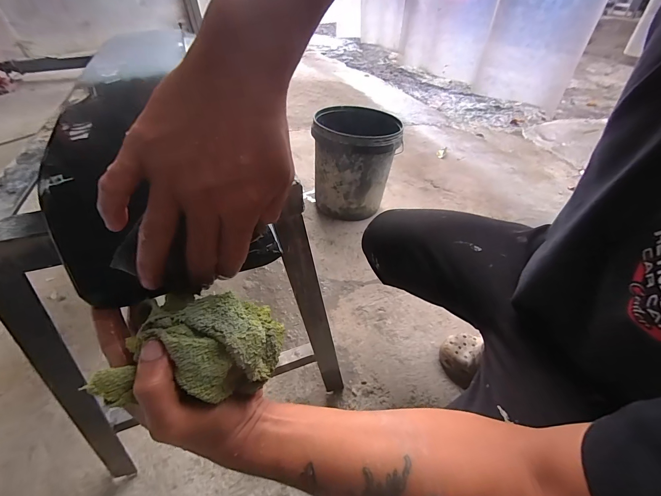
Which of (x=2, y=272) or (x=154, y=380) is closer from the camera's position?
(x=154, y=380)

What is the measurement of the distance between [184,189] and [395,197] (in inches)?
45.14

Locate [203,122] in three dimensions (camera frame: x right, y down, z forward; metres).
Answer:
(-0.072, -0.070, 0.169)

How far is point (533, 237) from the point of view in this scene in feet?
1.568

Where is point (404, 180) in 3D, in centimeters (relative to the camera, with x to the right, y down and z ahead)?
(34.0, -30.9, 137.7)

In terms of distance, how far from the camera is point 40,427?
1.940 ft

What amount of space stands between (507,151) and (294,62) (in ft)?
6.529

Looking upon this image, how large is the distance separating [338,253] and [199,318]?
0.774 meters

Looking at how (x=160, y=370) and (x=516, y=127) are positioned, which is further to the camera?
(x=516, y=127)

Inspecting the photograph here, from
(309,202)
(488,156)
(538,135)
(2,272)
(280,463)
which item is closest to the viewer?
(280,463)

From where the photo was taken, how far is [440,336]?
756 millimetres

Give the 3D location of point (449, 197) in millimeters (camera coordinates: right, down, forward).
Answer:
(514, -219, 1303)

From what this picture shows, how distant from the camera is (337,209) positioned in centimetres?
107.8

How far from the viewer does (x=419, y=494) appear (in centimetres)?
19.0

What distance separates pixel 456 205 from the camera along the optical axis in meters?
1.259

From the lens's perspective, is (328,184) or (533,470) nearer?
(533,470)

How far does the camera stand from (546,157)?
1.785 m

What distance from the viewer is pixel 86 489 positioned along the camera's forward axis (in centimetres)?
52.3

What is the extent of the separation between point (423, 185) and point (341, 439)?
1283 mm

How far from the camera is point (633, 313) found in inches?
7.45

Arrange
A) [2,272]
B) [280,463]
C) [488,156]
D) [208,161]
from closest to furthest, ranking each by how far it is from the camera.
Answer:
[208,161] < [280,463] < [2,272] < [488,156]

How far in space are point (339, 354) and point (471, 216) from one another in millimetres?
414

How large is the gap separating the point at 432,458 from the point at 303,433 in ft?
0.301
